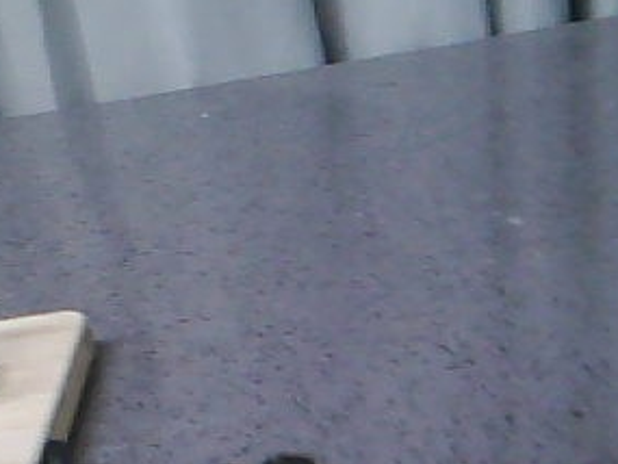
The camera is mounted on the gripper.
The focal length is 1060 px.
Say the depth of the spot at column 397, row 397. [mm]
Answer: approx. 349 mm
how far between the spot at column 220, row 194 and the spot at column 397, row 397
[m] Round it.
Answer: approx. 0.21 m
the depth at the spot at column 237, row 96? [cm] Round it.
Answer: approx. 68 cm
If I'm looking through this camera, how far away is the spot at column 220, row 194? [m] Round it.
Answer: approx. 0.53 m
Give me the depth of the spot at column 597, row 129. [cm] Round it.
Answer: approx. 53 cm
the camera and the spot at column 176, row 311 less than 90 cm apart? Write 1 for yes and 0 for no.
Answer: 1
